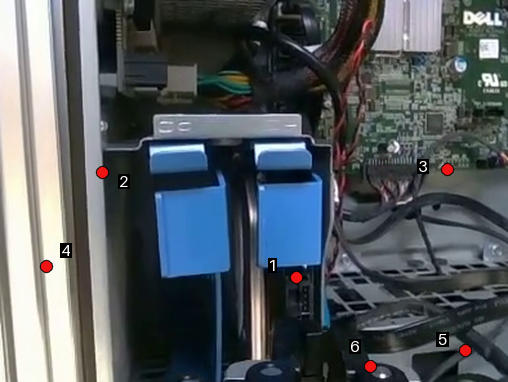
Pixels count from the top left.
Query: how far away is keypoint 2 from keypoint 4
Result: 0.177 metres
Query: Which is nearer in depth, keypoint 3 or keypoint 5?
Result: keypoint 5
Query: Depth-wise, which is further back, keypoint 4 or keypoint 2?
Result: keypoint 4
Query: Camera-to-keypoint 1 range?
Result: 0.165 metres
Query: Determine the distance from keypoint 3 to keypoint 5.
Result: 0.118 metres
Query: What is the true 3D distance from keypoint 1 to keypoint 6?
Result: 0.056 metres
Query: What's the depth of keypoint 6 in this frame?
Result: 0.112 metres
